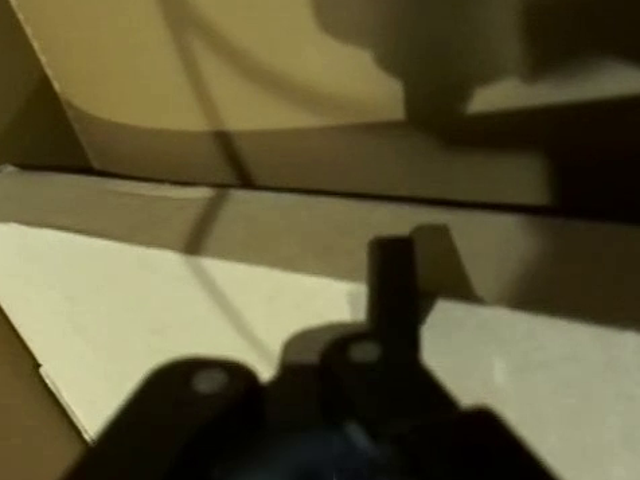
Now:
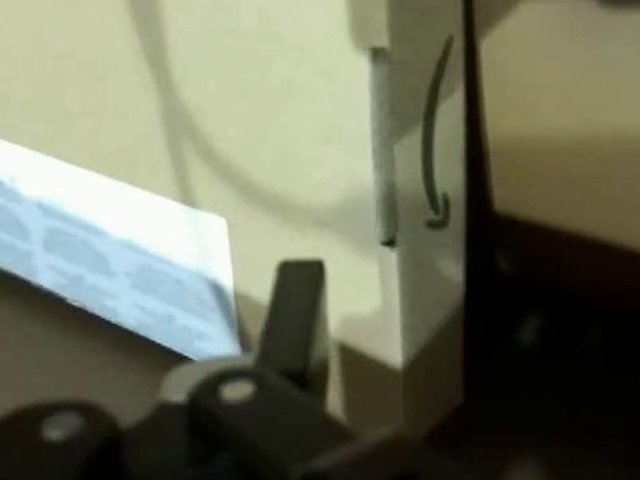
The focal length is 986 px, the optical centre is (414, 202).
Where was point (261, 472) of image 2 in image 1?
on the gripper
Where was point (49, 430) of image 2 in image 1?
on the gripper
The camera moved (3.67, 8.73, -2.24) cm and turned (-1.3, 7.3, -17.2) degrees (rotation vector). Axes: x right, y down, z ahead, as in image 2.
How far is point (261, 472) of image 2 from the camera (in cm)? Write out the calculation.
Same point in image 1: it moves with the camera, so can't triangulate
Depth by eye ≈ 10.2 cm
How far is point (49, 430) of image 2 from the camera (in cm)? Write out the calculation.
Same point in image 1: it moves with the camera, so can't triangulate
Depth by eye ≈ 10.4 cm
